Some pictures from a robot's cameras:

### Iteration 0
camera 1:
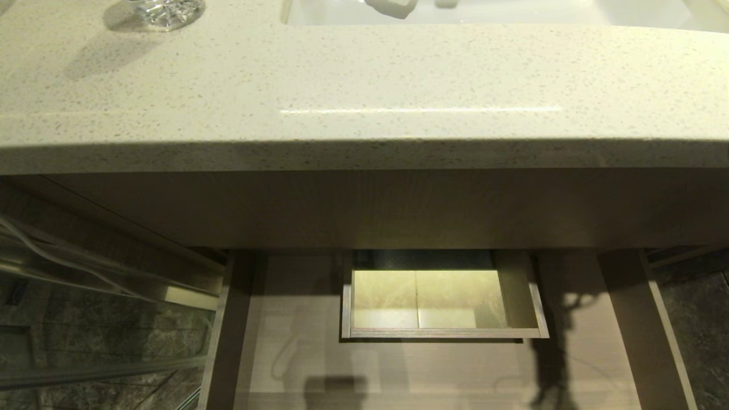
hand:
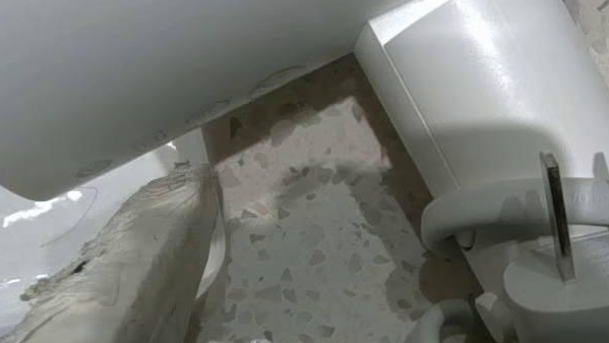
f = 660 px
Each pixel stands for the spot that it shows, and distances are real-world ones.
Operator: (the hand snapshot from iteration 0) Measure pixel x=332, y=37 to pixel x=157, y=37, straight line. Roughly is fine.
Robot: About 3 cm

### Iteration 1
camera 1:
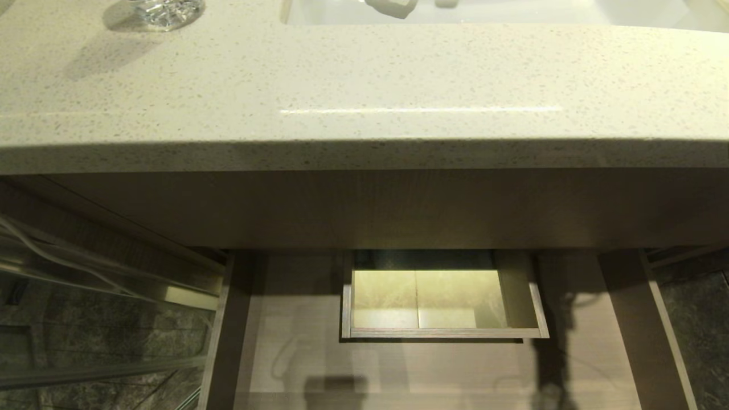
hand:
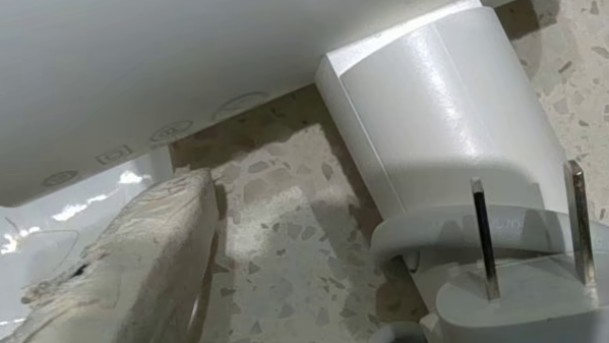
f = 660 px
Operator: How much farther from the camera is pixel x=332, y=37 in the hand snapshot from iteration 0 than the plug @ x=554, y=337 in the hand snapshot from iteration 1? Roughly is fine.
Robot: 2 cm
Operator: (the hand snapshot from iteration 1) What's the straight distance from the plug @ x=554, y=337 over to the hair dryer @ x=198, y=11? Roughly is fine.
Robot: About 7 cm
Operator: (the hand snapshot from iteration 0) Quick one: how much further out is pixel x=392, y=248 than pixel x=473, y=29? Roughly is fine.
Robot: About 3 cm
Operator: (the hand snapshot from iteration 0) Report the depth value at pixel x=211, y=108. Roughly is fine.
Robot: About 11 cm
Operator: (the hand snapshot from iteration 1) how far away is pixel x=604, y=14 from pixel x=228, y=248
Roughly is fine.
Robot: About 11 cm
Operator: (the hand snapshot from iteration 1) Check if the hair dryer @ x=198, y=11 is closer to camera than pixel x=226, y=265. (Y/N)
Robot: Y
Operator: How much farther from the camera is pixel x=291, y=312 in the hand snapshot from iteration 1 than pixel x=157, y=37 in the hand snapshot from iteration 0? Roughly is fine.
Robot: 5 cm
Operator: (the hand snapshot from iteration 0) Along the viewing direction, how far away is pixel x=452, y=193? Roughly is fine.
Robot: About 11 cm
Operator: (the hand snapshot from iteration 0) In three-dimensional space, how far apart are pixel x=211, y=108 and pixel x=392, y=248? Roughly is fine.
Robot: About 5 cm
